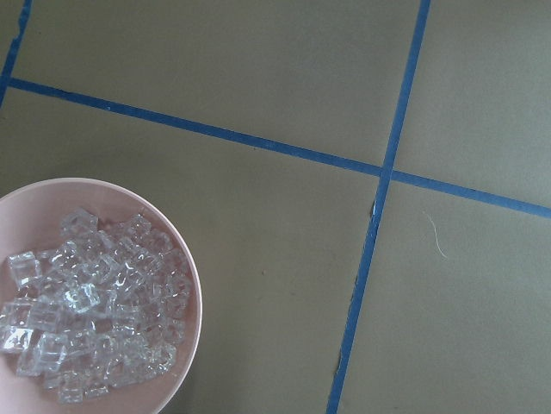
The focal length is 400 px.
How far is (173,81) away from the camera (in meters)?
0.411

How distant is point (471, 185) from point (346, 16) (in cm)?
21.6

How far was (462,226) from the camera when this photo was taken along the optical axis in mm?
401

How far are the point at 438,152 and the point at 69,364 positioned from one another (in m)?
0.402

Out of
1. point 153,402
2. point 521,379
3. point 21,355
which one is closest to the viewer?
point 153,402

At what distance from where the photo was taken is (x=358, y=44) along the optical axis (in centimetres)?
41.5

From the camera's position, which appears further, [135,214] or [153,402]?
[135,214]

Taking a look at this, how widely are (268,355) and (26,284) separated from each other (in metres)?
0.230

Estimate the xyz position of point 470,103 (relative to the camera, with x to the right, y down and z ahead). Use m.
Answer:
(0.200, -0.105, 0.411)

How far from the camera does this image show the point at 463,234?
1.315 ft

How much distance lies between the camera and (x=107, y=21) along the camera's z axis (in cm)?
41.5

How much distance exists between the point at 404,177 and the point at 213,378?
27.6 cm

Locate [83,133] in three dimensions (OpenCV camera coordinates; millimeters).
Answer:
(-197, -74, 406)

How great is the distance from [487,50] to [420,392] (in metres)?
0.355

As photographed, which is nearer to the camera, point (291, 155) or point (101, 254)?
point (101, 254)

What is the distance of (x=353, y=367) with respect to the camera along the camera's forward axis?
0.391 metres

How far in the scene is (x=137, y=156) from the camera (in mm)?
405

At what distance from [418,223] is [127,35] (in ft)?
1.170

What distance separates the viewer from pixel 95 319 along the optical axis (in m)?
0.351

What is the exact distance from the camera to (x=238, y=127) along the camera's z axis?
408 millimetres

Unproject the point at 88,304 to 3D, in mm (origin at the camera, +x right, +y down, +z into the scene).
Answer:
(-153, 80, 323)

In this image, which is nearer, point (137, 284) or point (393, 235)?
point (137, 284)

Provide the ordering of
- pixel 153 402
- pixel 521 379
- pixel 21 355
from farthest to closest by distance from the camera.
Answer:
pixel 521 379, pixel 21 355, pixel 153 402
